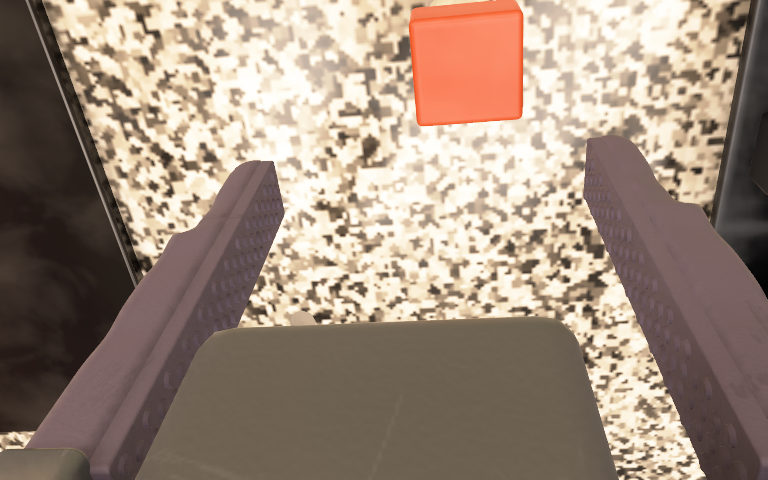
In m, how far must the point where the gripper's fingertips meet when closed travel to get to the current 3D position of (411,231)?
0.136

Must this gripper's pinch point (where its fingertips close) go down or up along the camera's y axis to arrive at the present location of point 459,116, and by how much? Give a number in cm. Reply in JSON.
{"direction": "up", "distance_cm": 2.3}

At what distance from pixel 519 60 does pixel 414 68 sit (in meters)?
0.032

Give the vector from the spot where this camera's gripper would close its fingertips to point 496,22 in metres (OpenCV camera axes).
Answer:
(0.021, -0.047, 0.017)

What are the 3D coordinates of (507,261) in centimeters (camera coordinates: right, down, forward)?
(6.1, 1.1, 30.8)

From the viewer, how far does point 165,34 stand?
261 mm

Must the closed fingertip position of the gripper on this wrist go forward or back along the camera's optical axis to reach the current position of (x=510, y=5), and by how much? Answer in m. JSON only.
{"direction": "forward", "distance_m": 0.022}

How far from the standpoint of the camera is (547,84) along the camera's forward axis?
0.261m

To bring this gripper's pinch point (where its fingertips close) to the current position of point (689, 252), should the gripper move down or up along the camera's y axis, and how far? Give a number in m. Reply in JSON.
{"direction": "down", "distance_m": 0.019}

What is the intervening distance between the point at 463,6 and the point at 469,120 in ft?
0.115

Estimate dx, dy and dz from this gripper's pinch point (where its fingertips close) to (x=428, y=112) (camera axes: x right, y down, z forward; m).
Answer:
(0.002, -0.024, 0.033)

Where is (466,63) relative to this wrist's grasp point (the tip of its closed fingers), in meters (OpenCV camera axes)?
(0.013, -0.037, 0.024)

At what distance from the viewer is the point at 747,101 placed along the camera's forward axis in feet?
0.836

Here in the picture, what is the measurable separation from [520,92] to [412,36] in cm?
3.8

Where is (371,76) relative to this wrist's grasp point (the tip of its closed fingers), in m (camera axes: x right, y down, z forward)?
(-0.017, -0.052, 0.097)

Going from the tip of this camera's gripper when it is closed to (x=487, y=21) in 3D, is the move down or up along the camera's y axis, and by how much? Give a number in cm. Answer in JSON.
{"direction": "up", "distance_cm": 4.8}

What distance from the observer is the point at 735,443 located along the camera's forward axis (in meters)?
0.080

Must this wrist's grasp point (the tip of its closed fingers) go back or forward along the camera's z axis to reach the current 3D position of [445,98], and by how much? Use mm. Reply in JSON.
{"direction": "forward", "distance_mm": 30}

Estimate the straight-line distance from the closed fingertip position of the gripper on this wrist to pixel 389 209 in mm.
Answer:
130

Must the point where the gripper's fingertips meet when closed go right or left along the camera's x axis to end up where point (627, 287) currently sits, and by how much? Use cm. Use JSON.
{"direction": "right", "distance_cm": 3.7}
